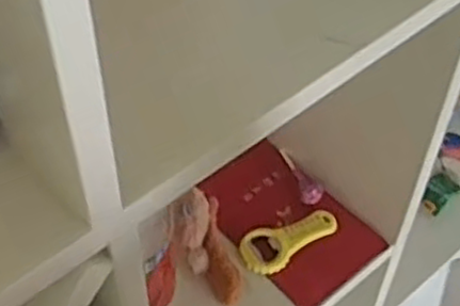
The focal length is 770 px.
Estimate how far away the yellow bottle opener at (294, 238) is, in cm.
72.8
